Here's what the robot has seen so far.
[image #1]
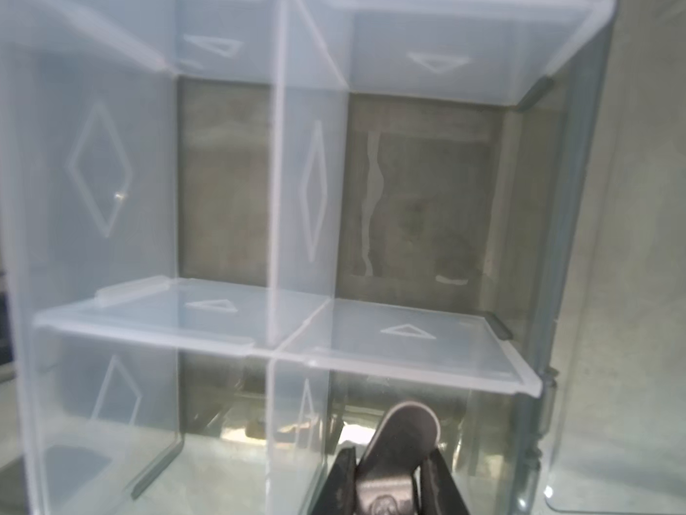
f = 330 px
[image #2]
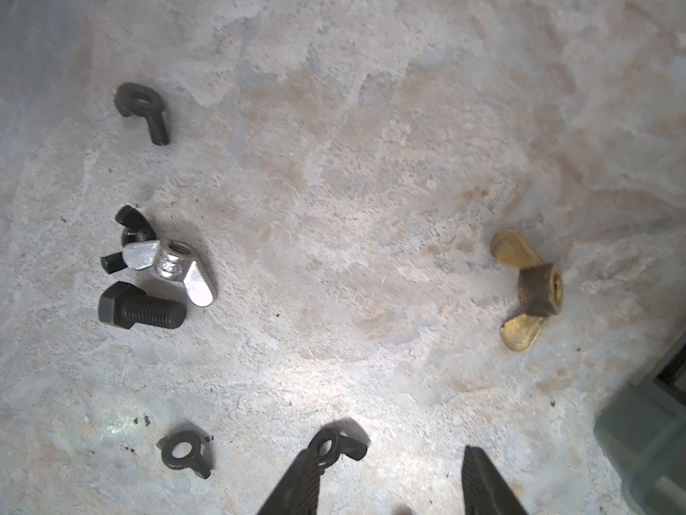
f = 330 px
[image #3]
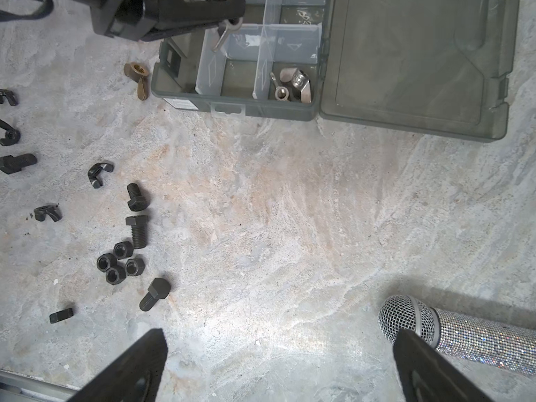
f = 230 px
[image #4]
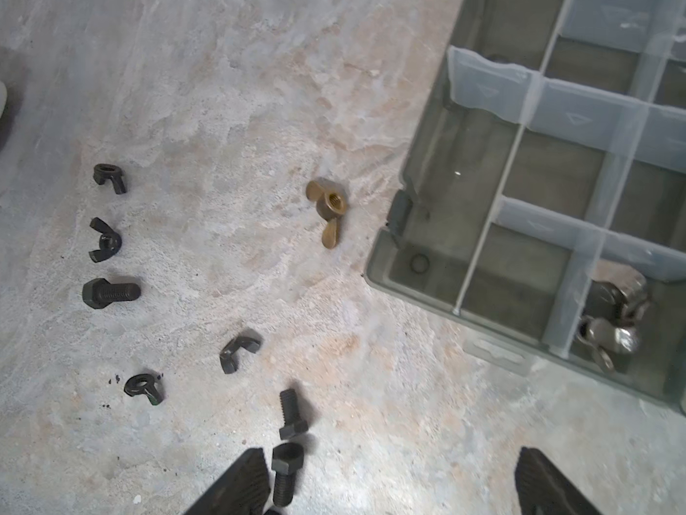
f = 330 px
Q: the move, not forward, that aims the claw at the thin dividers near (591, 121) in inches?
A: 5.3 in right, 3.0 in up
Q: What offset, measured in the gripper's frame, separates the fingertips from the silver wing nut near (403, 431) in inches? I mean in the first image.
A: 0.2 in right, 0.6 in up, 0.0 in back
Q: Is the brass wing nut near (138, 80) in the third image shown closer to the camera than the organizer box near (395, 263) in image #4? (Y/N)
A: N
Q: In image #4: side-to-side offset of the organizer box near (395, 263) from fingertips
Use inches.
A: 0.3 in right
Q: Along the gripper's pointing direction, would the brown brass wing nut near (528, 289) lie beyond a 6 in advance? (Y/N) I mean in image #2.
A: N
